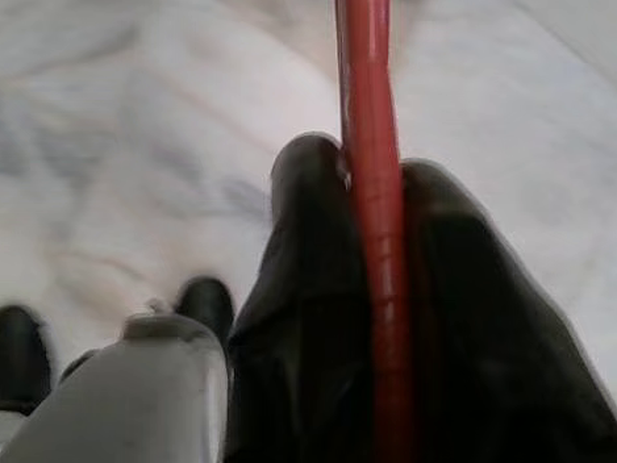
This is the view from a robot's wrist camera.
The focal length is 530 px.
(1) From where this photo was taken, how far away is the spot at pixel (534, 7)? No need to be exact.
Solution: roughly 67 cm
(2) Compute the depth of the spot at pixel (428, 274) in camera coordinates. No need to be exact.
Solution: roughly 6 cm
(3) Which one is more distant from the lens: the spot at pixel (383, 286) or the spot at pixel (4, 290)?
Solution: the spot at pixel (4, 290)
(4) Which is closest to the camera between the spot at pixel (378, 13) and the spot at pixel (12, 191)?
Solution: the spot at pixel (378, 13)
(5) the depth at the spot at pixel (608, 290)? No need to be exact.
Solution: roughly 68 cm
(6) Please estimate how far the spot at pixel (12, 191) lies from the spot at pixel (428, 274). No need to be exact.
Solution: roughly 65 cm
